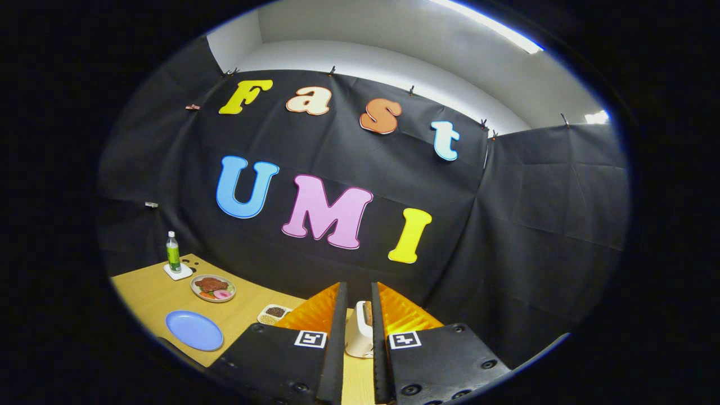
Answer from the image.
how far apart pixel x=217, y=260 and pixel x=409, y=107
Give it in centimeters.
Straight line: 138.2 cm.
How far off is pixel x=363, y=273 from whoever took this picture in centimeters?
That's 84.9 cm.
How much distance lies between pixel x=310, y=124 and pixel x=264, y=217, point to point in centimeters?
Best guess: 53.9 cm.
